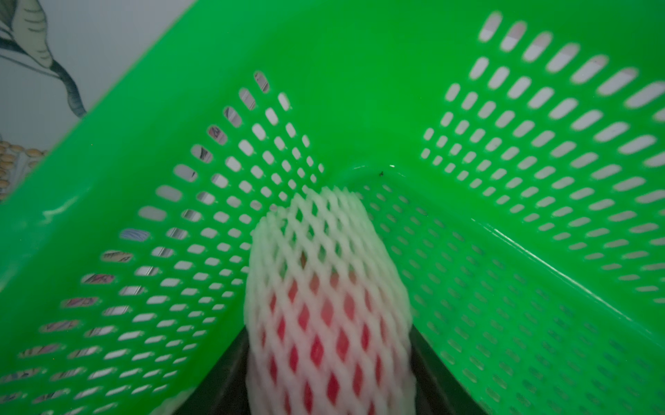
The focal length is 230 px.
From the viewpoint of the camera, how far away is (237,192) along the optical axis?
4.03 inches

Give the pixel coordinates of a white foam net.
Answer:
(324, 230)

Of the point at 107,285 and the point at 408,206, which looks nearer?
the point at 107,285

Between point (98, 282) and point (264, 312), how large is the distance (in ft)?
0.18

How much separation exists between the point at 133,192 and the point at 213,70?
4.1 centimetres

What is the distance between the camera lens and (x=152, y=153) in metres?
0.07

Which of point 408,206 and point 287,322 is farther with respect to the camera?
point 408,206

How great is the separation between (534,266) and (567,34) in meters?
0.10

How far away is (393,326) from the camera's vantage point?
0.233 feet

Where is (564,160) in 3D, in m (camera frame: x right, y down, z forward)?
(0.093, -0.015, 0.092)

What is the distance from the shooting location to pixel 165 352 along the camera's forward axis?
4.52 inches

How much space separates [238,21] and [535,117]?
0.353ft

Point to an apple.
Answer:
(324, 323)

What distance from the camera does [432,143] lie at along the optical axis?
119 mm

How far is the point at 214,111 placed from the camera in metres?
0.08

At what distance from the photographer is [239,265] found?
0.13 meters

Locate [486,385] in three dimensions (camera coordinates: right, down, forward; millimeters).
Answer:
(77, 84, 114)

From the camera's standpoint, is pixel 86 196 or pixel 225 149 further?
pixel 225 149

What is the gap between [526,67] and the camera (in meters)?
0.08
